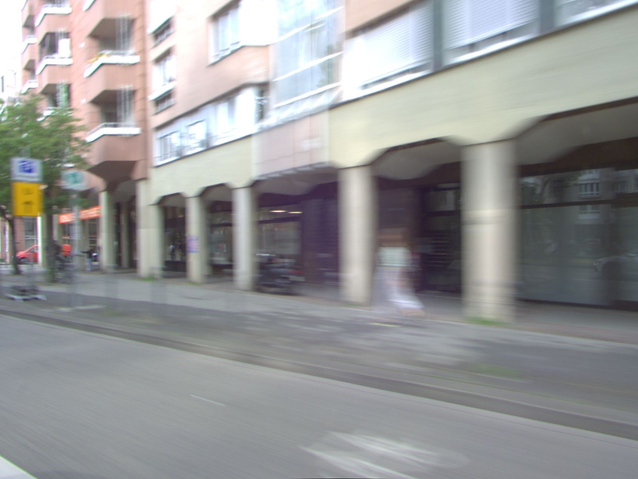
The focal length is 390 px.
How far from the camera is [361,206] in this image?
9.01 meters

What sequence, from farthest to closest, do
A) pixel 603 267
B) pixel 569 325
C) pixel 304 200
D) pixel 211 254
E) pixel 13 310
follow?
pixel 211 254, pixel 304 200, pixel 13 310, pixel 603 267, pixel 569 325

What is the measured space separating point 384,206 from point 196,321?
20.6 feet

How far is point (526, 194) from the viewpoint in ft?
36.3

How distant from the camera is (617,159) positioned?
25.3ft

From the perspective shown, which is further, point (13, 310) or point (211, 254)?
point (211, 254)

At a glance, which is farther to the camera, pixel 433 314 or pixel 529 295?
pixel 529 295

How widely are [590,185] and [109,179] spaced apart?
20146mm

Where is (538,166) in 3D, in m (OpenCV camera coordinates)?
(5.05, -1.61, 8.79)

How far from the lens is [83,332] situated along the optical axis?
24.9 feet

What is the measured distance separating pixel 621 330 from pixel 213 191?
494 inches

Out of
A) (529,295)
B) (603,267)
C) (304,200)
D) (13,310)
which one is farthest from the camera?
(304,200)

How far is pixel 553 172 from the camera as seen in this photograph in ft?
28.1

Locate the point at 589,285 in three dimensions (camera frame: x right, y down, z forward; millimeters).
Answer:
(5794, 934, 8074)

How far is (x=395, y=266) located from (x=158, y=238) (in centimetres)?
1323

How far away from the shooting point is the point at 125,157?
57.4 feet

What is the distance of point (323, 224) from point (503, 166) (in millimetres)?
7233

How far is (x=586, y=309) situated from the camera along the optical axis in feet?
25.8

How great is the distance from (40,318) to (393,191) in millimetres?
9103

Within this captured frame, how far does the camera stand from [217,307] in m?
9.28

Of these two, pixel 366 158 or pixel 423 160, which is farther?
pixel 423 160

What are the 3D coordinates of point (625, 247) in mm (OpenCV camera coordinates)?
(6211, 150, 7638)

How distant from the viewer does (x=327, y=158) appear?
9749 mm
